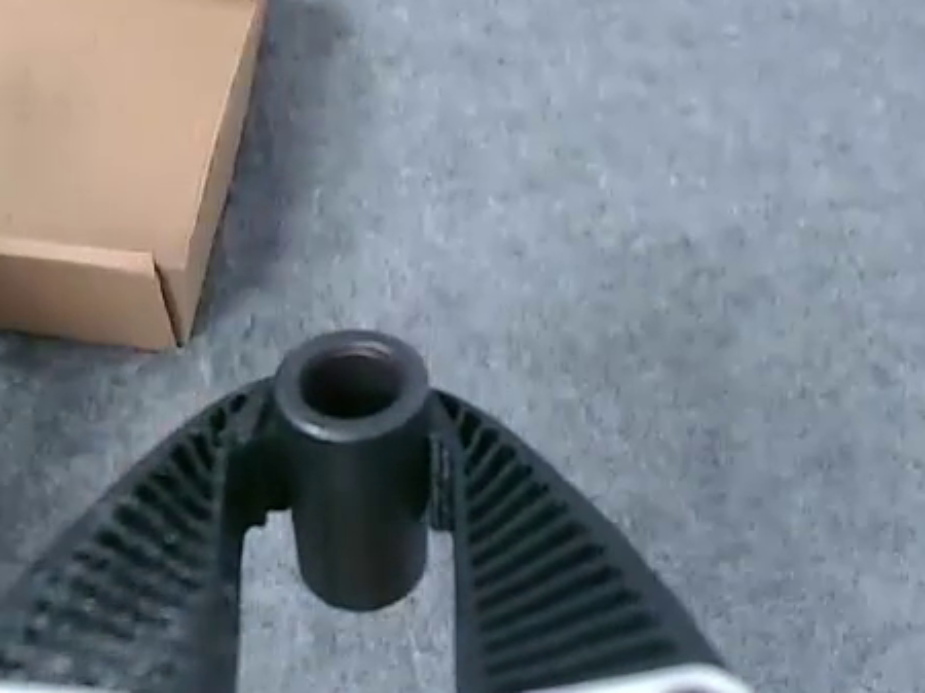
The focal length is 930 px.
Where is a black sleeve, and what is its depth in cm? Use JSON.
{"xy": [354, 480], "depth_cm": 11.9}
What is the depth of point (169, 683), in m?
0.082
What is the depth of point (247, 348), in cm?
35.7
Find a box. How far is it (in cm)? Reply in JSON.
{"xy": [13, 270], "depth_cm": 29.8}
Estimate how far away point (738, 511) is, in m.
0.358
